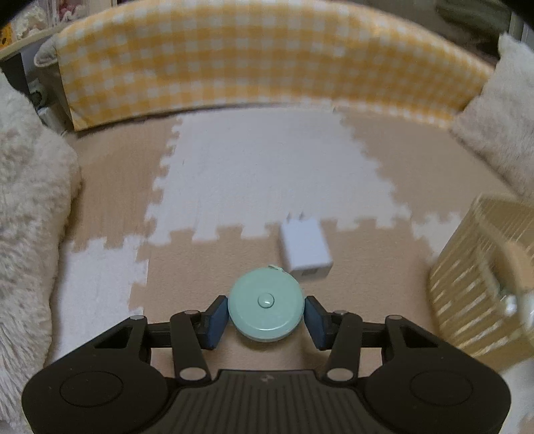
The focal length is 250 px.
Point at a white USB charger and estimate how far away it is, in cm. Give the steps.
Pixel: (305, 249)
Edges: (299, 218), (310, 279)
Apparent span = sqrt((310 - 299)**2 + (279 - 218)**2) = 62 px
Actual span ~ 5.3 cm
Distance from the camera = focal length * actual span / apparent span = 250 * 5.3 / 62 = 21.4 cm
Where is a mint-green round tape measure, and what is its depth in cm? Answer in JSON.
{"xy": [266, 305], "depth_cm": 14.3}
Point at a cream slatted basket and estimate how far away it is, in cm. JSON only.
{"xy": [474, 294], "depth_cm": 12.7}
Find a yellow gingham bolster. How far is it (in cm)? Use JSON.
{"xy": [260, 63], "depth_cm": 33.2}
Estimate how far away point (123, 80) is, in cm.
30.7
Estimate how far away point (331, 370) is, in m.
0.063
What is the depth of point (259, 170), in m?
0.291
